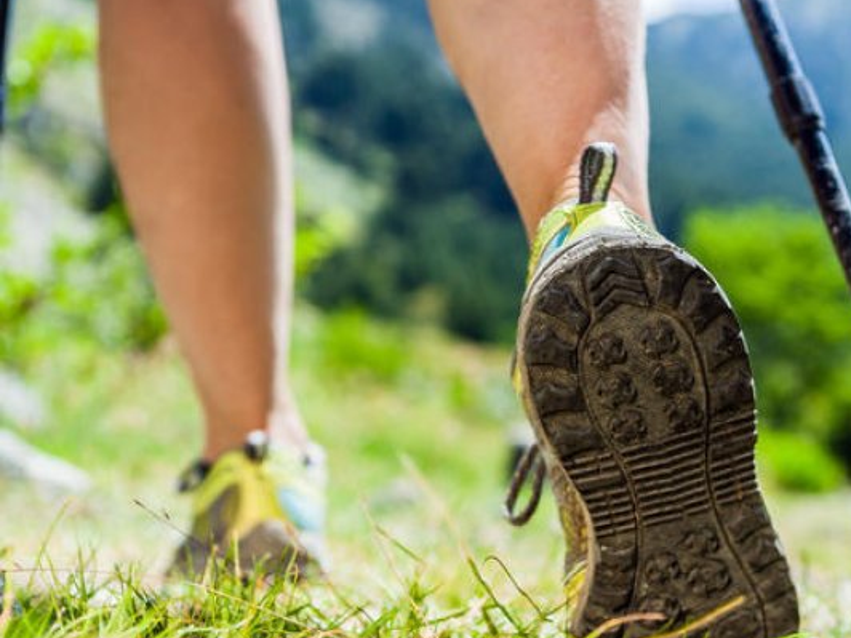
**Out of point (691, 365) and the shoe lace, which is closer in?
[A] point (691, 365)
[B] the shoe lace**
[A] point (691, 365)

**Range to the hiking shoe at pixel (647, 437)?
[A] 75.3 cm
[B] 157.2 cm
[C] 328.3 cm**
[A] 75.3 cm

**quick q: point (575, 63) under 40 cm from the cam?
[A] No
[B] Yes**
[A] No

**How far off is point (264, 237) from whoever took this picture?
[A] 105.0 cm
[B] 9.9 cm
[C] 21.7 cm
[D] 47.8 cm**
[A] 105.0 cm

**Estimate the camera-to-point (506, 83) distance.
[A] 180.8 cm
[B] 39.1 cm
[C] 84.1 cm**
[C] 84.1 cm

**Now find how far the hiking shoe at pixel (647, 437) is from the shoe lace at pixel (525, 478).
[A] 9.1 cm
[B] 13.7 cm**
[B] 13.7 cm

